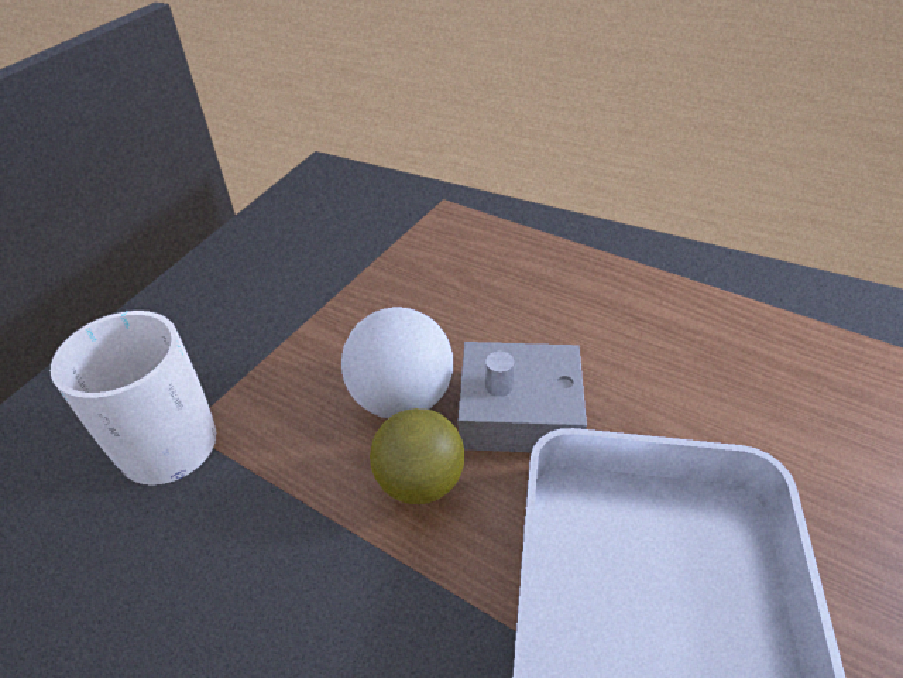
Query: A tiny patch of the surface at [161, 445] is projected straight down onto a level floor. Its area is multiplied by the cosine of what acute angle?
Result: 88 degrees
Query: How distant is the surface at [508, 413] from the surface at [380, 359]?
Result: 8.7 centimetres
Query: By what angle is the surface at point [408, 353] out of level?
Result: 37 degrees
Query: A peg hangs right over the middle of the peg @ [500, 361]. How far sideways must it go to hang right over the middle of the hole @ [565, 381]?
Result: 4.3 centimetres
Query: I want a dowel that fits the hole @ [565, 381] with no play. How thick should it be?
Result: 1.1 centimetres
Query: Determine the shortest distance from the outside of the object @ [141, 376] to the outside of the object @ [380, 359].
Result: 8.9 centimetres
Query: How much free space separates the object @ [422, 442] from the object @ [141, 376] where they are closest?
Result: 11.2 centimetres
